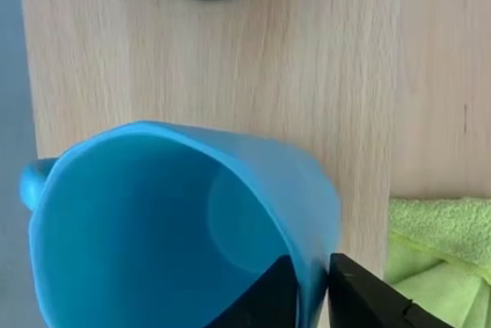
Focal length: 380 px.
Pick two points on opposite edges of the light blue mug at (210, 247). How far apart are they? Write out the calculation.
Physical span ≈ 8.5 cm
Edges: (32, 215), (326, 268)
Span in pixels = √((326 - 32)² + (268 - 215)²) = 299 px
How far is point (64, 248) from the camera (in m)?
0.117
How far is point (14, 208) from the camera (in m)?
1.363
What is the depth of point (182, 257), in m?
0.158
